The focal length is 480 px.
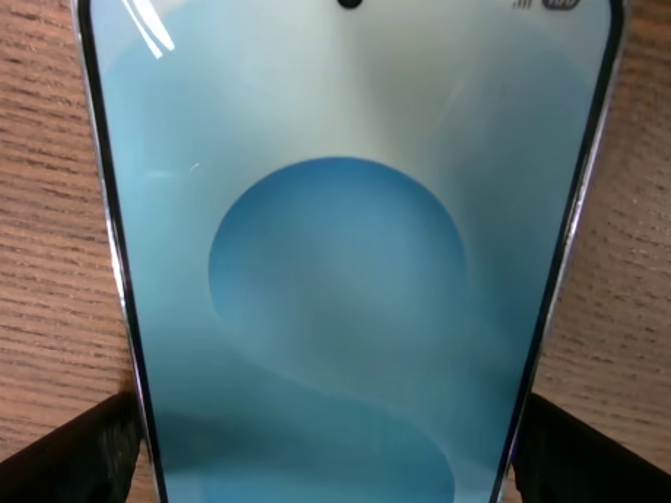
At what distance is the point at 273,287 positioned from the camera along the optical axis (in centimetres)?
7.6

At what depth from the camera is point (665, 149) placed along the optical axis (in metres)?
0.077

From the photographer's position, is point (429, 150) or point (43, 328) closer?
point (429, 150)

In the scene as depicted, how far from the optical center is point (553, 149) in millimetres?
69

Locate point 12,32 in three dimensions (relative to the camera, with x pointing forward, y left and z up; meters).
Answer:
(0.069, 0.048, 0.032)

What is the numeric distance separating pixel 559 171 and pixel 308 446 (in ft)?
0.212

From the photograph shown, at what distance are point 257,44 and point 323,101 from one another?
0.011 m

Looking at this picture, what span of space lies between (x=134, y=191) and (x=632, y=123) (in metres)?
0.078

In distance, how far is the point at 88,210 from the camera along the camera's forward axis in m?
0.080

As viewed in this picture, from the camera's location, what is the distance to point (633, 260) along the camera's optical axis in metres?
0.085

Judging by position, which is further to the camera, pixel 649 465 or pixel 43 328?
pixel 43 328

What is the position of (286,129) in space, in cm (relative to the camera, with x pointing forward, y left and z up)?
(6.6, 0.7, 1.7)

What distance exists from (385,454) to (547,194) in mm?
56

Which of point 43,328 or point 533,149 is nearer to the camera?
point 533,149

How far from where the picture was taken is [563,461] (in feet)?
0.252

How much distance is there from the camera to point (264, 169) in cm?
6.9

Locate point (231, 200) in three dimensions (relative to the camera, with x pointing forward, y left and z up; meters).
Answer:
(0.070, 0.016, 0.008)

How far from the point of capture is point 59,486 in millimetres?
68

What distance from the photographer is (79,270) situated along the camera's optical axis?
0.084m
